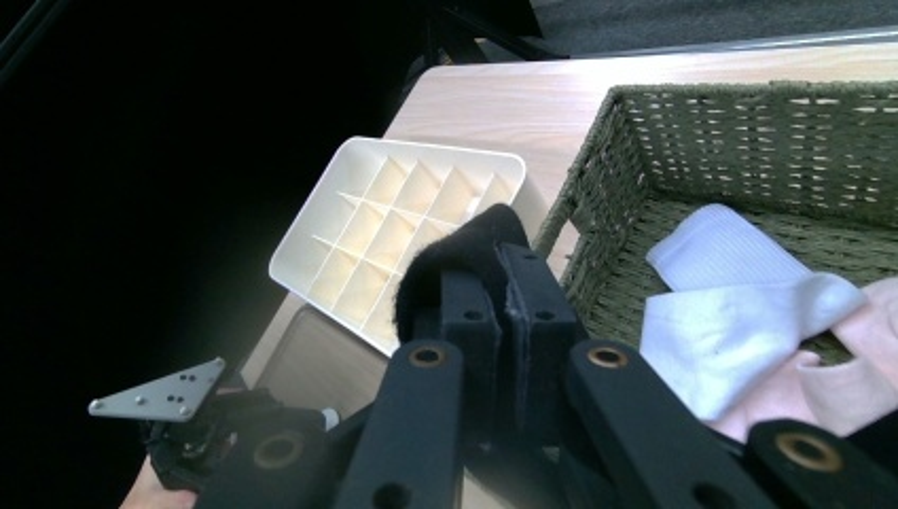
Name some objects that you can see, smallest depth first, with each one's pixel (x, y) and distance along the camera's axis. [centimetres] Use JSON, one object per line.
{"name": "green woven basket", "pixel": [814, 166], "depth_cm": 27.5}
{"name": "white compartment box", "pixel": [378, 202], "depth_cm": 55.0}

